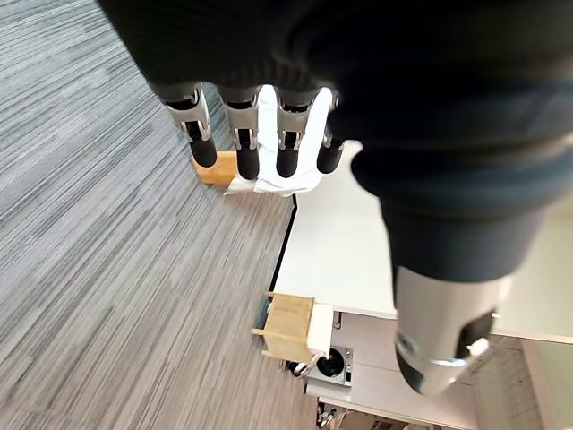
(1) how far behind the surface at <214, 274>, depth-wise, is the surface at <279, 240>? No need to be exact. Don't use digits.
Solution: Thirty-five inches.
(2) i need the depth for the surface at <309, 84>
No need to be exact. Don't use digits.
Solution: Three inches.
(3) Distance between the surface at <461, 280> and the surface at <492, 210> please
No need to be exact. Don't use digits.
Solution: One inch.
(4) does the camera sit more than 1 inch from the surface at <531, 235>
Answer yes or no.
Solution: Yes.
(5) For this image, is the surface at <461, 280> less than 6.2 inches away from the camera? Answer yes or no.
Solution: Yes.
